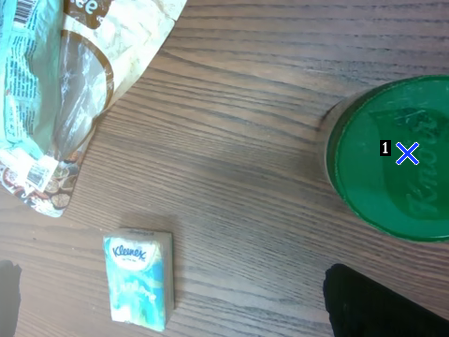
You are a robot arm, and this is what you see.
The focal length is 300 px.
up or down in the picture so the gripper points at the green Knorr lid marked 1 Up
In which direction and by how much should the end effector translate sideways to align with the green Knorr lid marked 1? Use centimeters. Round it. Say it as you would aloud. Right: nine centimetres
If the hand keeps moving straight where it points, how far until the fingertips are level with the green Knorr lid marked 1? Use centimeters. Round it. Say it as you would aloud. Four centimetres
